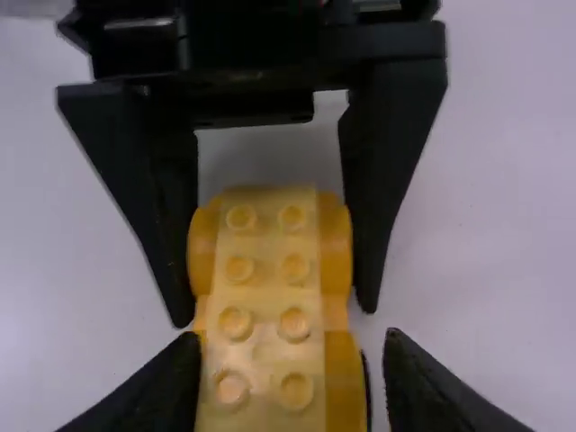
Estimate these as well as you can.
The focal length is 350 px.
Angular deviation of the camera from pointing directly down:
28°
